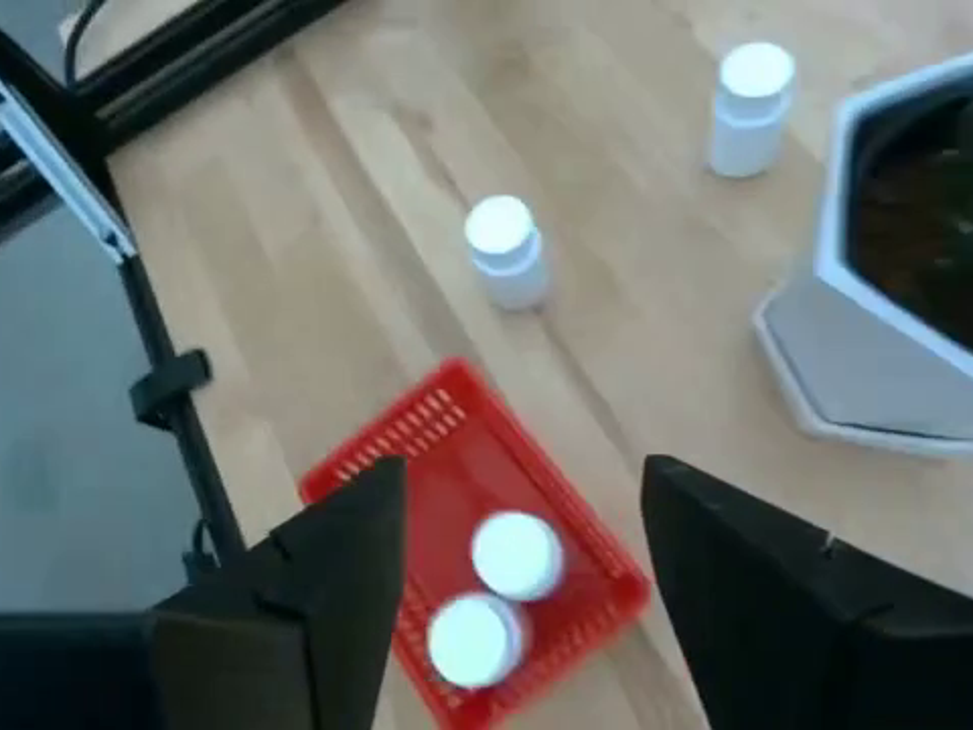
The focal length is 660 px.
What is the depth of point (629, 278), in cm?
39.7
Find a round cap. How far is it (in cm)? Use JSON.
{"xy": [517, 550], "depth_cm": 29.2}
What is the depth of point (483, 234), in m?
0.351
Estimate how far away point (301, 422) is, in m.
0.423
